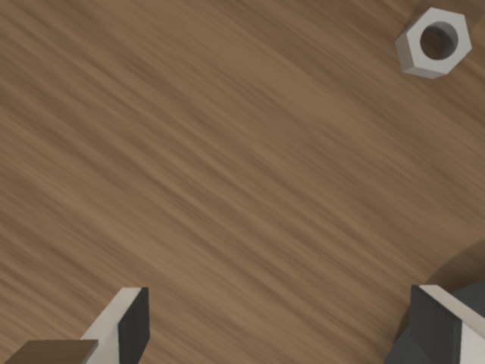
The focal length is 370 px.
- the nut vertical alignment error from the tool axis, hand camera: Up 12.2 cm
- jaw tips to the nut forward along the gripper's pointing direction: 8.8 cm
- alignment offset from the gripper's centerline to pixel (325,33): Right 3.7 cm, then up 12.6 cm
